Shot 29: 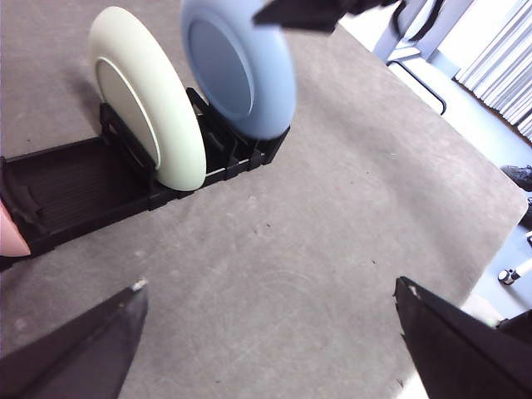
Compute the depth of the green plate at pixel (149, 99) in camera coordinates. 327 mm
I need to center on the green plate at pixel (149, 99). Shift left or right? Left
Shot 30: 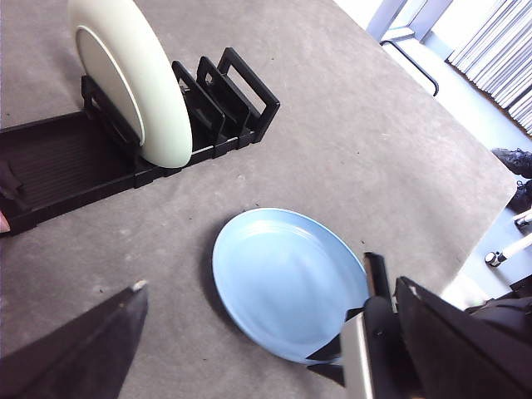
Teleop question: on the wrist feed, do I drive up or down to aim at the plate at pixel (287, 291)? Down
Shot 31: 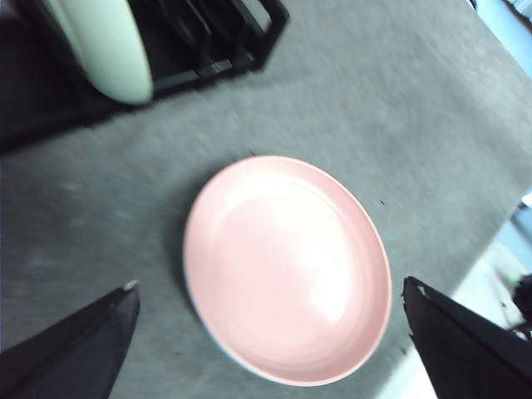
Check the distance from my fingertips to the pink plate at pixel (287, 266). 238 mm
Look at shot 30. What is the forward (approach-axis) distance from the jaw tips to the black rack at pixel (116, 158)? 333 mm
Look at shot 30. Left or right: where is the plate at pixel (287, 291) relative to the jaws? Right
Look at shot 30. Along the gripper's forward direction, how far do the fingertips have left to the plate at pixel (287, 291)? 275 mm
